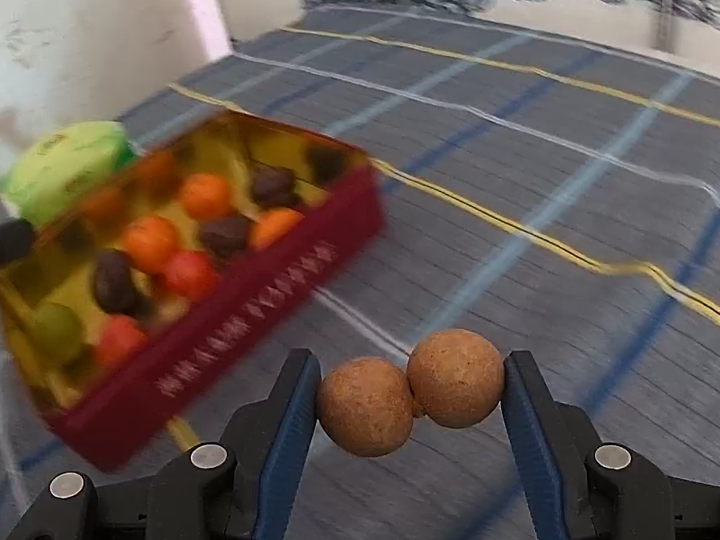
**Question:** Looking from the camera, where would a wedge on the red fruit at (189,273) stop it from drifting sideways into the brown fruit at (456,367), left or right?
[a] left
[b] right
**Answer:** [b]

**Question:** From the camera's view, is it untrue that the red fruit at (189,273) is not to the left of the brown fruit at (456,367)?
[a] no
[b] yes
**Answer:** [b]

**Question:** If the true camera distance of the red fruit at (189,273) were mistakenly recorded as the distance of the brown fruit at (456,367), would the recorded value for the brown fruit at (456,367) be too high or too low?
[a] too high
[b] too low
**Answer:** [a]

